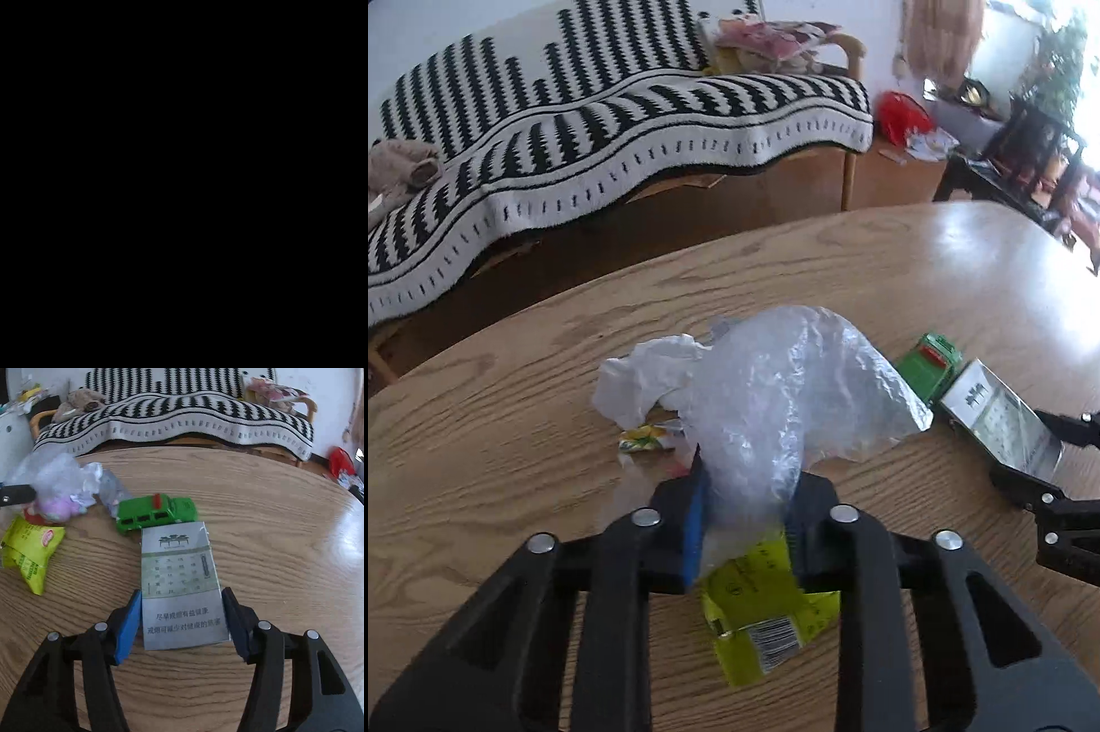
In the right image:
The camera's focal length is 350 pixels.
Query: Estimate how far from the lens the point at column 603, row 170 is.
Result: 60.7 centimeters
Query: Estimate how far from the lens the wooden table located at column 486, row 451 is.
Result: 19.7 centimeters
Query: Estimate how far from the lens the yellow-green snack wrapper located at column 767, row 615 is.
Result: 10.7 centimeters
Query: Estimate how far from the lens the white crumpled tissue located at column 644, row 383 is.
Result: 19.2 centimeters
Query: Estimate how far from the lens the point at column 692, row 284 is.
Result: 27.4 centimeters
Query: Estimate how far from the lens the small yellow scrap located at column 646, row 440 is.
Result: 19.2 centimeters
